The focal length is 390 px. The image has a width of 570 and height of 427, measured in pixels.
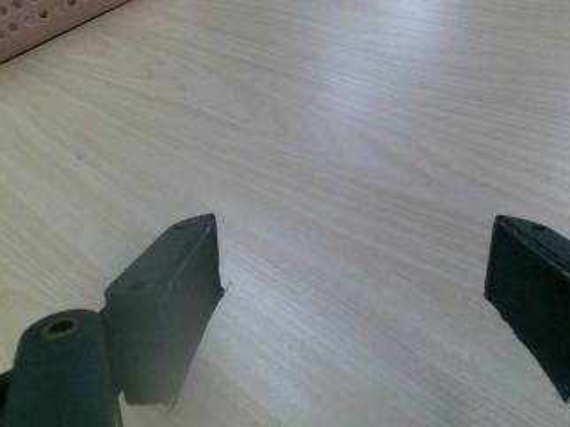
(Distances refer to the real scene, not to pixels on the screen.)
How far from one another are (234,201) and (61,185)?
0.382 feet

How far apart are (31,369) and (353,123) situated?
8.38 inches

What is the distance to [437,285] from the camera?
0.525 feet

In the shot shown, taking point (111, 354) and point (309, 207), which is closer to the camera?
point (111, 354)

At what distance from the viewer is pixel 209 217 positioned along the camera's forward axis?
0.100 m

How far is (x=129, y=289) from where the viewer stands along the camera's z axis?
0.069 metres

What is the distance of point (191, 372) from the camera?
0.515 ft

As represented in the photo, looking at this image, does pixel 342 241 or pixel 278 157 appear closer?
pixel 342 241

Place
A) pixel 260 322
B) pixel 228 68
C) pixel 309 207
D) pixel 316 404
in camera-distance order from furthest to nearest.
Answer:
1. pixel 228 68
2. pixel 309 207
3. pixel 260 322
4. pixel 316 404

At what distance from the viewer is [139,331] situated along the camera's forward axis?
2.70 inches

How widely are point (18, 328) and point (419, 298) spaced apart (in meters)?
0.180

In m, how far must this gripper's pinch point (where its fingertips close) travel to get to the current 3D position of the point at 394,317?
0.062

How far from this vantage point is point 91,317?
0.219 feet

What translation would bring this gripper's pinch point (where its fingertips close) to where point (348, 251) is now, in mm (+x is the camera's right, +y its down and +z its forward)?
(11, 12, 68)

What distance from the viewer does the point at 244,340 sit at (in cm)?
16.1

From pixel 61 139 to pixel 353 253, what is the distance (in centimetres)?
22.7

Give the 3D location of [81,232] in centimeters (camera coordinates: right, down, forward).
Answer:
(-11.0, 1.0, 22.0)

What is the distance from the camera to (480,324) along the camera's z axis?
0.146 meters

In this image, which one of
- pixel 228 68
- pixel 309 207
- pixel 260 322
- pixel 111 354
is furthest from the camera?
pixel 228 68

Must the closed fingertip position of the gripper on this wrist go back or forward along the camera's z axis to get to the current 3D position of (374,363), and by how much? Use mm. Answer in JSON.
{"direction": "forward", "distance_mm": 34}

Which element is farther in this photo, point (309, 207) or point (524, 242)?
point (309, 207)

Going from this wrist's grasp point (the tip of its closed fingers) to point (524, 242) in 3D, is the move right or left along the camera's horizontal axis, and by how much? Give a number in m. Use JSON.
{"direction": "right", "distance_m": 0.033}

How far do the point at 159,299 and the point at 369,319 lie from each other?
0.358ft

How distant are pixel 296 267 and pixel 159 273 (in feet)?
0.361

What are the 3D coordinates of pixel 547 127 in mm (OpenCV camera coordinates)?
(149, -49, 206)

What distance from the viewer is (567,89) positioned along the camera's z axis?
22.3 centimetres

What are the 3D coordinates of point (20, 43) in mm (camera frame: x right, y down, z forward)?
(-253, -164, 393)
